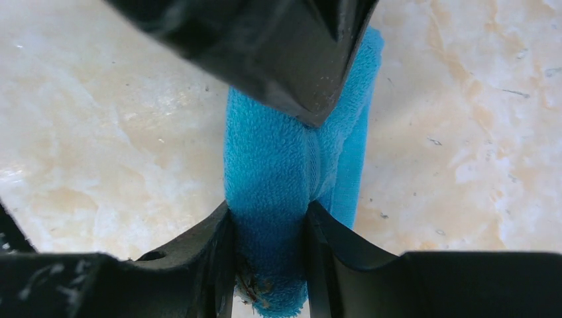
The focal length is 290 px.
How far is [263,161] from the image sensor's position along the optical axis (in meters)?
0.11

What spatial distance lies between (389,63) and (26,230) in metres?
0.21

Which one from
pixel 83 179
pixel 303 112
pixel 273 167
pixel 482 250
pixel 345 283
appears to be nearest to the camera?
pixel 345 283

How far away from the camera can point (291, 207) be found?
0.12 meters

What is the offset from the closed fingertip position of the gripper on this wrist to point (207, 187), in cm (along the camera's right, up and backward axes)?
(-3.6, 0.6, -0.7)

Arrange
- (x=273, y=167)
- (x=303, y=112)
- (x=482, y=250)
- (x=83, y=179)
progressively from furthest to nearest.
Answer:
(x=482, y=250) > (x=83, y=179) > (x=273, y=167) > (x=303, y=112)

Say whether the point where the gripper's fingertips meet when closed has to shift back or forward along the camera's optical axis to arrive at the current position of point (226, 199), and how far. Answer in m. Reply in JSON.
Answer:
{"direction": "back", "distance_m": 0.030}

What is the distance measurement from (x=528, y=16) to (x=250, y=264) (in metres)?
0.20

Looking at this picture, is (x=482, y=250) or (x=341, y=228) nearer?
(x=341, y=228)

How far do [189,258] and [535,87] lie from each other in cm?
21.2

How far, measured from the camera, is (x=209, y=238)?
0.289ft

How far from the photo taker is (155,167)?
5.89 inches

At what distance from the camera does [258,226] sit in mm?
115

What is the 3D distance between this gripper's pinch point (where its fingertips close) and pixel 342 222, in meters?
0.04

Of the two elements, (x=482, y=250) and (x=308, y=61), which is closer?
(x=308, y=61)

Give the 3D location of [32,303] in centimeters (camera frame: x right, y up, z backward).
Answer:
(-2.6, -1.5, -3.0)

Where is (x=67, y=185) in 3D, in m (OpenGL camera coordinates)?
(-0.110, -0.013, -0.146)

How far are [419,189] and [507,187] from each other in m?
0.06

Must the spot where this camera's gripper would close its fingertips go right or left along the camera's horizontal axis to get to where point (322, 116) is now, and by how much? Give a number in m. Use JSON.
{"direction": "right", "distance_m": 0.018}

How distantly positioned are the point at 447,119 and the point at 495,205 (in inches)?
2.83

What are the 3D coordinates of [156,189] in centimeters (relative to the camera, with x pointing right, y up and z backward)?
(-6.6, -1.5, -15.2)

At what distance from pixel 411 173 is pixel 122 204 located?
16.5 cm

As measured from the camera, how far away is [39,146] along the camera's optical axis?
0.457ft

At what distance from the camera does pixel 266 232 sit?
0.381 ft

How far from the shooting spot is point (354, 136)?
0.15 m

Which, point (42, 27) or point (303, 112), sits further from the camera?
point (42, 27)

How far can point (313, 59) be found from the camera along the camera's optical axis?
0.07 m
